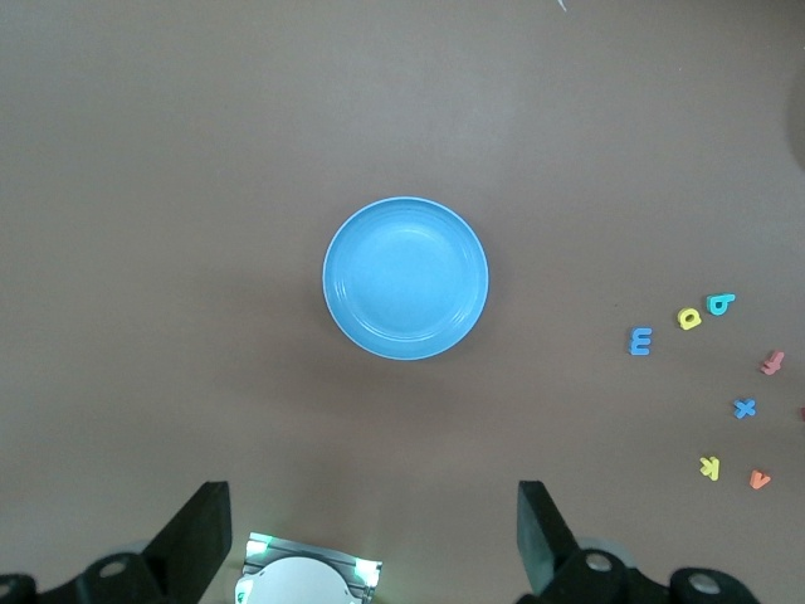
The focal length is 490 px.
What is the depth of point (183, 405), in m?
0.647
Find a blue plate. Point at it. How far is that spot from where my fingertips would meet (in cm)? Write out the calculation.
Where the fingertips would meet: pixel (375, 491), depth ≈ 16.4 cm
Blue plate: pixel (406, 273), depth ≈ 59.6 cm
Forward = object depth - fingertip depth = 59.6 - 16.4 = 43.2 cm
Right of the fingertips ≈ 1.1 cm
Down from the fingertips ≈ -10.4 cm
Total distance = sqrt(forward^2 + right^2 + down^2) = sqrt(43.2^2 + 1.1^2 + (-10.4)^2) = 44.4 cm
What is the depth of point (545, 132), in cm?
56.6
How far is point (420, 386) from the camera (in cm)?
64.1
